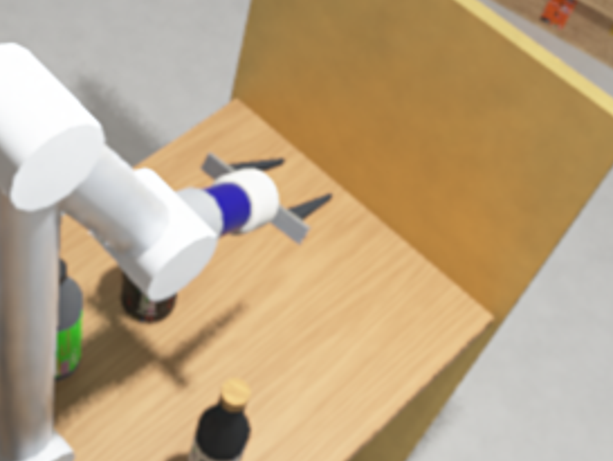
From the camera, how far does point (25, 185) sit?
0.687 meters

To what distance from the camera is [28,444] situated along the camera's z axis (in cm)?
106.6

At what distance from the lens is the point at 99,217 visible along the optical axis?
2.622ft

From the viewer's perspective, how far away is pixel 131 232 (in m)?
0.839

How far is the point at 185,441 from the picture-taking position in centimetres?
131.7

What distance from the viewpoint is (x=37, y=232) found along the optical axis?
77.1 cm

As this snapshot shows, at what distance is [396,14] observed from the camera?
1316mm

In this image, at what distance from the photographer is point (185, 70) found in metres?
2.700

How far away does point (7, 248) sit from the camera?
78.1cm
